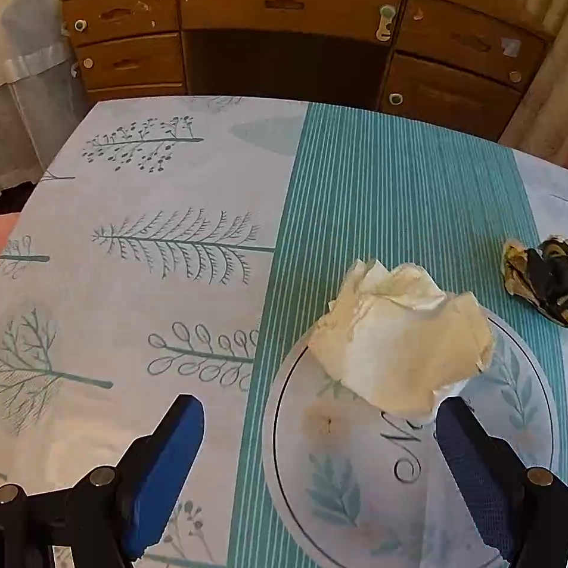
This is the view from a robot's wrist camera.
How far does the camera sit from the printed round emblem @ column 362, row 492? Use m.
0.190 m
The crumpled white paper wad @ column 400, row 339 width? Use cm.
8.0 cm
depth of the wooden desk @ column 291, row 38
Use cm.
66.1 cm
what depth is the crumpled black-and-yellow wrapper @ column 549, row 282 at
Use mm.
216 mm
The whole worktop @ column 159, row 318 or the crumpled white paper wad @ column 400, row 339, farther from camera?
the whole worktop
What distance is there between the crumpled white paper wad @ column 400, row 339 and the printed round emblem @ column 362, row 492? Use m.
0.092 m
